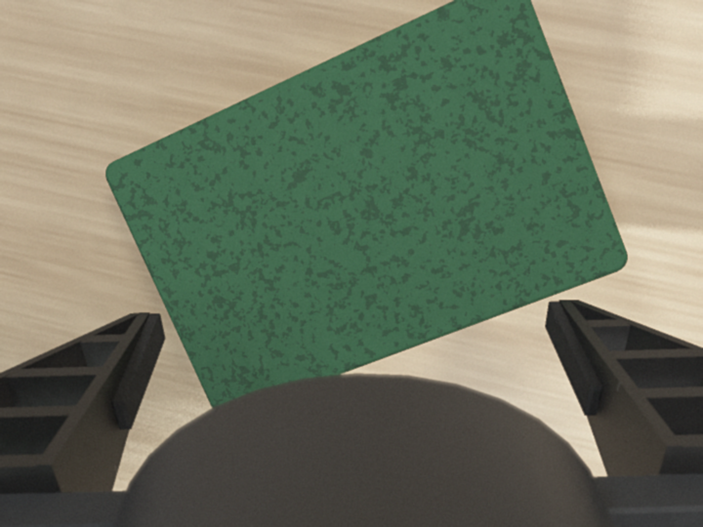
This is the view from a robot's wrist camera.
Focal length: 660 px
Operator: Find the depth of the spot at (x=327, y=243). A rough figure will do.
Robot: approx. 6 inches
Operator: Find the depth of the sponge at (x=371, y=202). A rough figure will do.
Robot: approx. 6 inches
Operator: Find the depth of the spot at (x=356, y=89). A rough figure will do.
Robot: approx. 6 inches
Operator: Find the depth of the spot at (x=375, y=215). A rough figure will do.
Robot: approx. 6 inches
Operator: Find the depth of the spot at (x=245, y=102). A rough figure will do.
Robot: approx. 6 inches
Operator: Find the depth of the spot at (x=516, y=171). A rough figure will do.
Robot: approx. 6 inches
